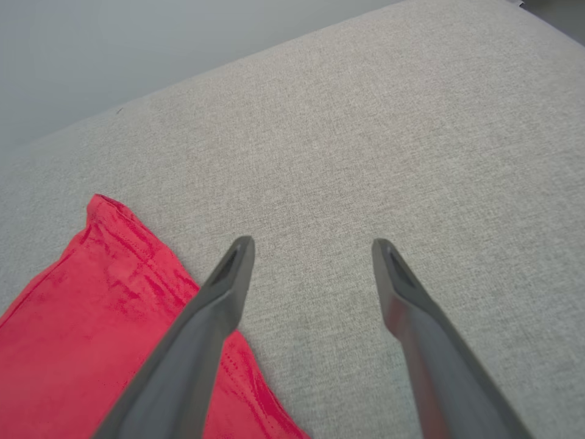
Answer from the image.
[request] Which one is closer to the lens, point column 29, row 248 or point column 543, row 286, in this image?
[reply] point column 543, row 286
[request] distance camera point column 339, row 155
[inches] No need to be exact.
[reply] ~9 inches
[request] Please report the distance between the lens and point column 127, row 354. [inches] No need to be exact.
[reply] ~7 inches
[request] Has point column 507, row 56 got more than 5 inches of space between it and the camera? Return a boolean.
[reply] true
